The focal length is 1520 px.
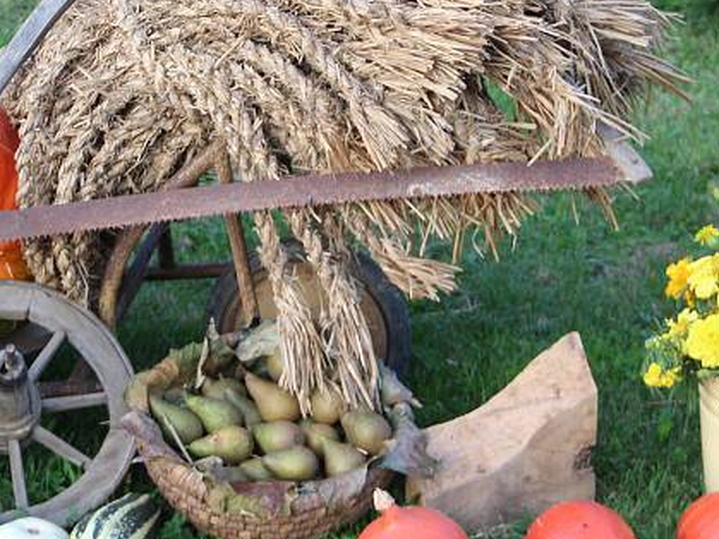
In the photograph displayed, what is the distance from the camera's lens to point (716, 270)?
3.58 meters

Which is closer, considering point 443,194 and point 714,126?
point 443,194

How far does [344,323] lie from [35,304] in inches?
30.5

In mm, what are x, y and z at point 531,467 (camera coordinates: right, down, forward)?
(408, 472, 3662)

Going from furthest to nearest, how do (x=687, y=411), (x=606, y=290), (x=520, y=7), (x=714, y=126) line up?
(x=714, y=126)
(x=606, y=290)
(x=687, y=411)
(x=520, y=7)

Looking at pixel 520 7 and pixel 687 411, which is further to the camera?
pixel 687 411

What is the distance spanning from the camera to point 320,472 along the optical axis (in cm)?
353

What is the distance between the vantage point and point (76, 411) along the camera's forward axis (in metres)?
4.14

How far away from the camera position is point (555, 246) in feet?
17.5

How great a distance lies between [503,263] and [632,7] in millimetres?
1816

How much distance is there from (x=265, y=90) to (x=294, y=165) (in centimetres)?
26

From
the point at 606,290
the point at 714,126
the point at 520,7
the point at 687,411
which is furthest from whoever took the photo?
the point at 714,126

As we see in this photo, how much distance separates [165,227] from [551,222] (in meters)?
1.72

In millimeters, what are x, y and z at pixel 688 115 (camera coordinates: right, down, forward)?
(1392, -650, 6471)

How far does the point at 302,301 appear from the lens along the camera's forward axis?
11.9 ft

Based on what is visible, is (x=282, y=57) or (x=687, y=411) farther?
(x=687, y=411)

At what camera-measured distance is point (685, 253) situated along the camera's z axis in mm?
5275

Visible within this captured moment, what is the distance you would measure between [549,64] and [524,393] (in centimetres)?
87

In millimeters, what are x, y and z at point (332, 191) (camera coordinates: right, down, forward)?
(-62, -176, 3419)

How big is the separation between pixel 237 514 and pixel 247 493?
50 mm

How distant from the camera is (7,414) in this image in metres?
3.60

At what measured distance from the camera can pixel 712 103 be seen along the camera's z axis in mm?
6607

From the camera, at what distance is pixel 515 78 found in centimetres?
335
